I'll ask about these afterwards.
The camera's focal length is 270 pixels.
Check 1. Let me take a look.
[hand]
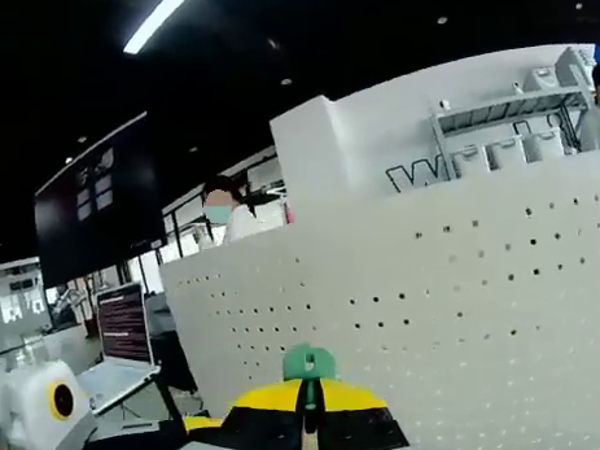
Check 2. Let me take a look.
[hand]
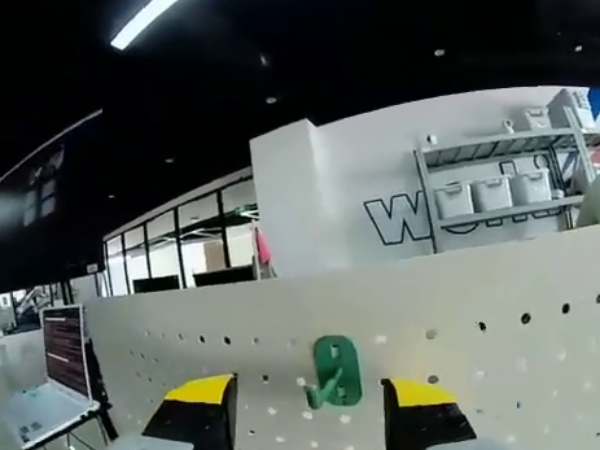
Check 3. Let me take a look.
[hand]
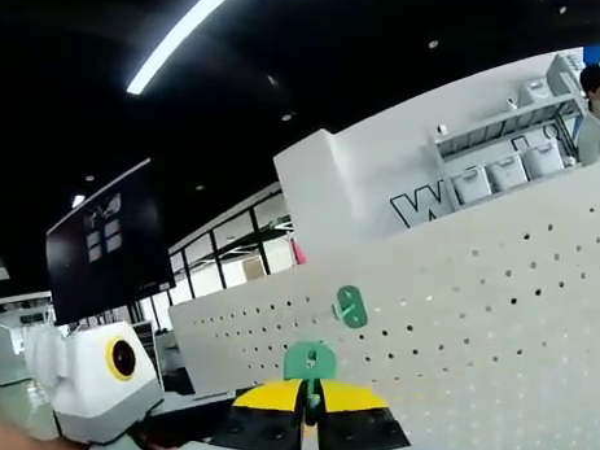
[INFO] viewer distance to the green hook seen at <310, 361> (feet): 0.4
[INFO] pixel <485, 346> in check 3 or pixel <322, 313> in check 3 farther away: pixel <322, 313> in check 3
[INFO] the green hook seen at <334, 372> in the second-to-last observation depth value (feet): 0.4
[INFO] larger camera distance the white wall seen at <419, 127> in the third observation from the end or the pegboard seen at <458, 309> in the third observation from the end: white wall
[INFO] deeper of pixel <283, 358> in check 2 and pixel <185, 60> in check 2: pixel <185, 60> in check 2
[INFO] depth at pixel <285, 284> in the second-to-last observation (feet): 0.5
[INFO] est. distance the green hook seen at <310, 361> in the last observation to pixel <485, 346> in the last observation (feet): 0.6
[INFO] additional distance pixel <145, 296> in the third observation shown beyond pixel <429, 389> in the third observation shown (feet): 1.2
